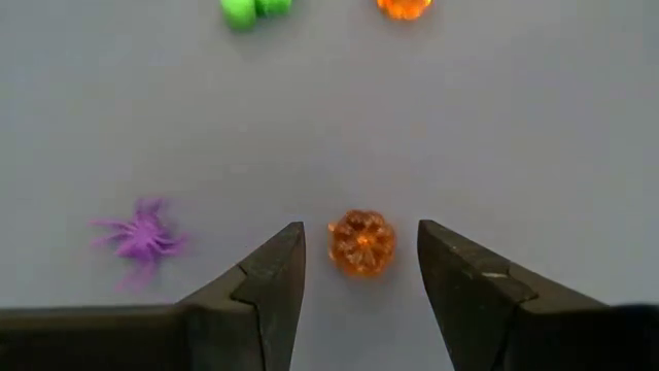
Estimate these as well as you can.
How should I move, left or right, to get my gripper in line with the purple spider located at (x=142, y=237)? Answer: Left
